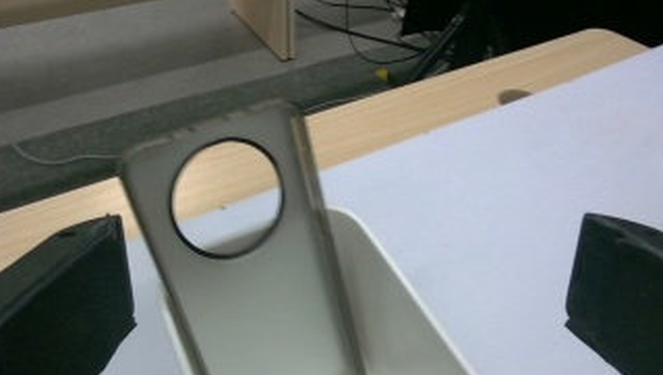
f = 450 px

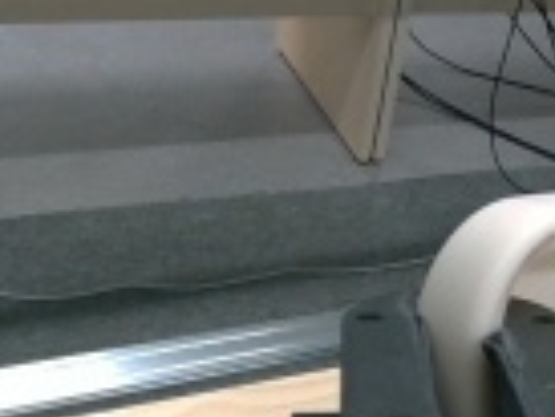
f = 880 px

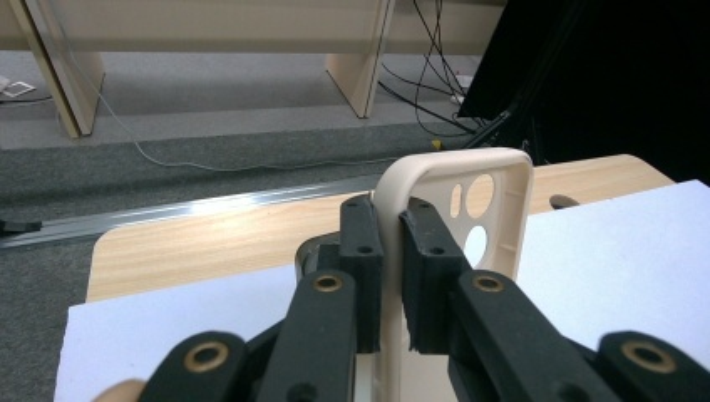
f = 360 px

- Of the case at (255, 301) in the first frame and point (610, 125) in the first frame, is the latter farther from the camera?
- Yes
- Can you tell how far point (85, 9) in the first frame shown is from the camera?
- Approximately 137.7cm
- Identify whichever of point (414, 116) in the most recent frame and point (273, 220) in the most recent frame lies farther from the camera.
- Point (414, 116) in the most recent frame
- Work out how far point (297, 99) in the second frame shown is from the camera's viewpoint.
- Approximately 213.5cm
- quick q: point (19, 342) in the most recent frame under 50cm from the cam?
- No
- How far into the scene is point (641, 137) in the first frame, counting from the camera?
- Approximately 43.9cm
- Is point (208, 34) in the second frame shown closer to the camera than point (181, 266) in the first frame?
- No
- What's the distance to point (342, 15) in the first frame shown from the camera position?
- Approximately 213.8cm
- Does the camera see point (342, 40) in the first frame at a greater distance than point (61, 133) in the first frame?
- Yes
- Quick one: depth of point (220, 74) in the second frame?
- Approximately 221.5cm
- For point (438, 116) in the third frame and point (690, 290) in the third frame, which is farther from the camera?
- Point (438, 116) in the third frame
